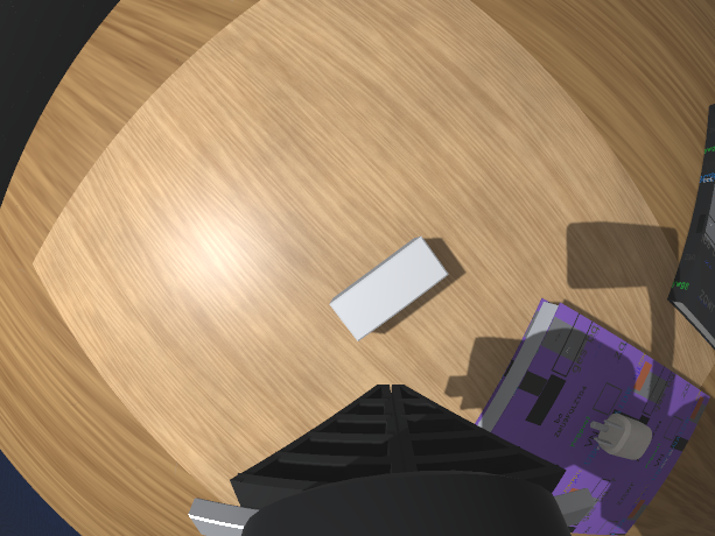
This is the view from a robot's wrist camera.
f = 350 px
[request] How far do you reckon the block at (388, 288) is from the spot at pixel (175, 309)? Reply in plain English.
[reply] That's roughly 13.6 cm.
[request] Work out how far the book at (583, 389) is from the plug at (623, 436). Reply in plain English.
[reply] That's roughly 4.4 cm.
[request] The book at (583, 389) is how far from the camera? Reply in plain English.
[reply] The depth is 17.7 cm.
